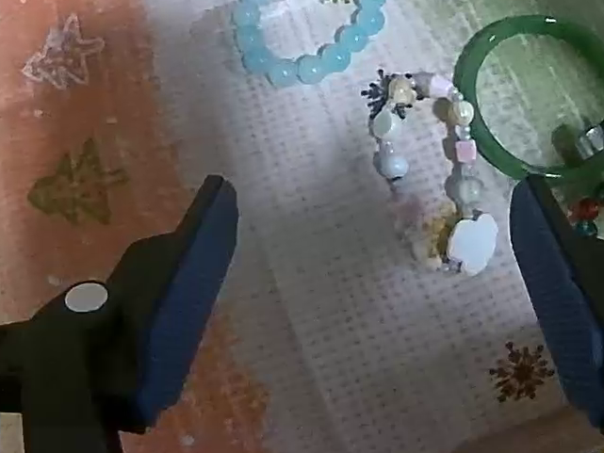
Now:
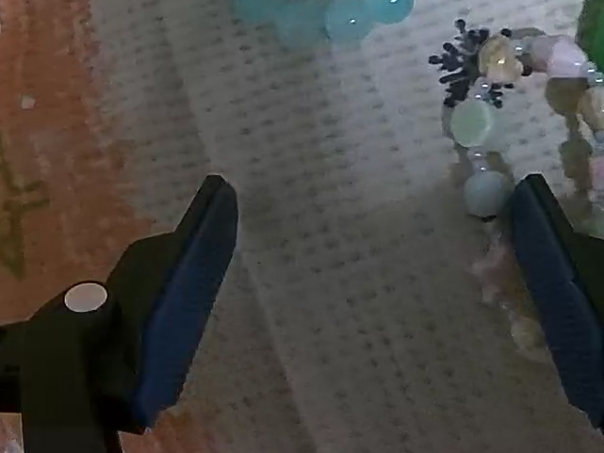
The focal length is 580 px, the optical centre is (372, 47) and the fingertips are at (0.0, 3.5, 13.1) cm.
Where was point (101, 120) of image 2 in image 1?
[162, 129]
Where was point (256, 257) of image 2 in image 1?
[258, 208]
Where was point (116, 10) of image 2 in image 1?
[170, 66]
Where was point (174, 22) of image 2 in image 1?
[208, 73]
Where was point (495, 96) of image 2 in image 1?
[399, 111]
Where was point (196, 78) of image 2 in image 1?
[222, 106]
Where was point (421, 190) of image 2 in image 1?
[357, 166]
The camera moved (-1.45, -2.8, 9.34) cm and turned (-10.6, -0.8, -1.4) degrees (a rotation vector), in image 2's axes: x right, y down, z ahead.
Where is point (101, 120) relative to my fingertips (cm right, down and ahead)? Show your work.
In image 1: (162, 129)
Lens distortion: large, but it mostly cancels out here
With the camera's turn undone = (162, 129) rotated by (10.6, 0.8, 1.4) degrees = (172, 16)
Parallax in y = 16 - 120 = -104 px
Pixels from centre = 16 - 47 = -31 px
Depth = (focal length · move down - pixels from centre · move ahead) / parallax = (580 · (-2.8) - (-31) · 9.34) / (-104) = (-1624 - (-289.54)) / (-104) = -1334.46 / (-104) = 12.8 cm
Right of the camera ≈ -6.5 cm
Down from the camera ≈ 1.7 cm
From the fingertips = (right, down, depth) - fingertips = (-6.5, 1.7, 12.8) - (0.0, 3.5, 13.1) = (-6.5, -1.8, -0.3) cm
Between the fingers? no
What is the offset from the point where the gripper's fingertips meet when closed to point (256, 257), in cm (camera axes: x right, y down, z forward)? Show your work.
In image 1: (258, 208)
Lens distortion: large, but it mostly cancels out here
With the camera's turn undone = (258, 208) rotated by (10.6, 0.8, 1.4) degrees = (267, 94)
Parallax in y = 94 - 257 = -163 px
Pixels from centre = 94 - 47 = 47 px
Depth = (focal length · move down - pixels from centre · move ahead) / parallax = (580 · (-2.8) - 47 · 9.34) / (-163) = (-1624 - 438.98) / (-163) = -2062.98 / (-163) = 12.7 cm
Right of the camera ≈ -2.7 cm
Down from the camera ≈ 4.9 cm
From the fingertips = (right, down, depth) - fingertips = (-2.7, 4.9, 12.7) - (0.0, 3.5, 13.1) = (-2.7, 1.4, -0.4) cm
Between the fingers? maybe
